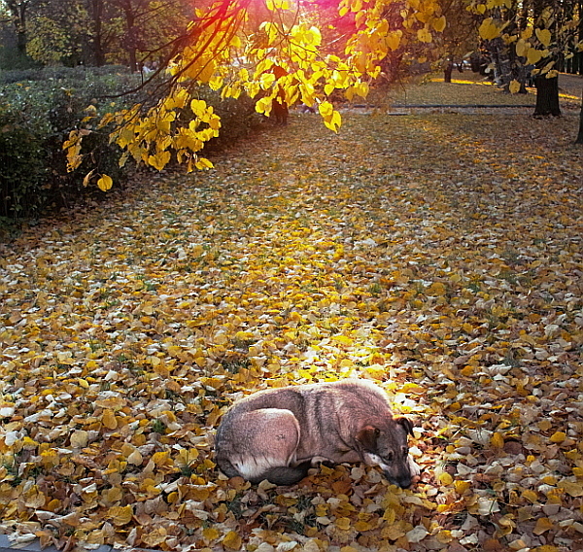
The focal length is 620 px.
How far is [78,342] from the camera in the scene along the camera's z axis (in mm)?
6090

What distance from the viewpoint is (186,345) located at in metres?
5.92

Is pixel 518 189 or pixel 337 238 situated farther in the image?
pixel 518 189

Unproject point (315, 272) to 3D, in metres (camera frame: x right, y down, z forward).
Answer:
(0.29, -0.04, 7.73)

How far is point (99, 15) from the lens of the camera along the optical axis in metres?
28.6

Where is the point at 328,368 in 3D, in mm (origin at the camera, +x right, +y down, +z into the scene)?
(318, 788, 5305)

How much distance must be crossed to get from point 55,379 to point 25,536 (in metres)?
2.03

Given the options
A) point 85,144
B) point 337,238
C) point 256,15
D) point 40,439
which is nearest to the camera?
point 40,439

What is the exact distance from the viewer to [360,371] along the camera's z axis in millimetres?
5227

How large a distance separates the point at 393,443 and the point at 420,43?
566 inches

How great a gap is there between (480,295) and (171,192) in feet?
24.7

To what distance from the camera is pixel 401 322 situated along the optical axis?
6180mm

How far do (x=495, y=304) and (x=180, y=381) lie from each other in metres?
3.26

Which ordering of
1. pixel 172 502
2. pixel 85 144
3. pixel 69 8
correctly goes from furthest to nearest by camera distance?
pixel 69 8
pixel 85 144
pixel 172 502

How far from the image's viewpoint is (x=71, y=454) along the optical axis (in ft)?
14.0

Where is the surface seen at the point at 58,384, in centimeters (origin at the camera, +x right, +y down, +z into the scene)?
(-196, 91, 527)

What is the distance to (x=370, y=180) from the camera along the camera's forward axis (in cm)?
1246

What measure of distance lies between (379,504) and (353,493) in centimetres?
19

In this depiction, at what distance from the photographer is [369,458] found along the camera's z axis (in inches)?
147

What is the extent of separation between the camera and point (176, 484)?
3928 millimetres

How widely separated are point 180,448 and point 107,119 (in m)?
2.27

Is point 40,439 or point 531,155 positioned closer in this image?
point 40,439

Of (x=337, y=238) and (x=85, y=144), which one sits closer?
(x=337, y=238)
